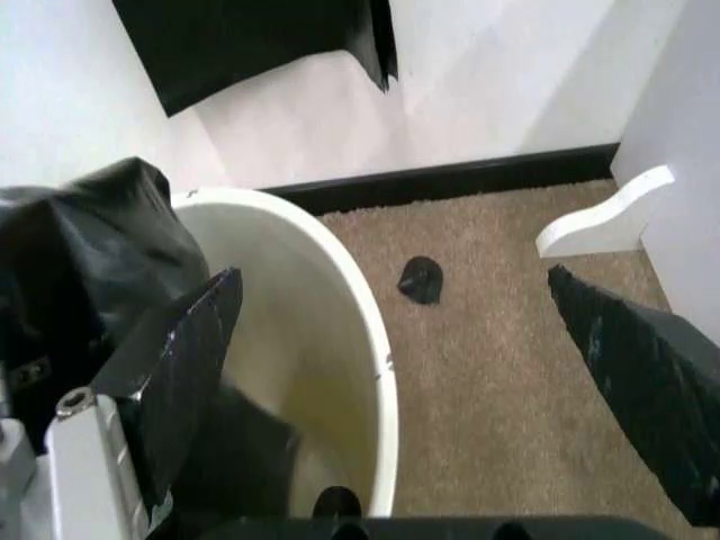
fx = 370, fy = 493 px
What's the depth to the small black scrap seen at x=421, y=278? -> 21.5 inches.
If you stretched a string from pixel x=501, y=234 straight to the small black scrap seen at x=421, y=278, how long would it be? -> 5.5 inches.
Estimate the distance that separates pixel x=318, y=101 and pixel x=320, y=33. -> 3.0 inches.
Distance of pixel x=545, y=396 from the lens? -> 18.0 inches.
Depth reading at pixel x=437, y=491? -> 16.7 inches.
What's the distance from my viewpoint to pixel x=432, y=234? -> 22.7 inches.
What distance is there between pixel x=545, y=396 and pixel x=432, y=234? -> 9.2 inches.
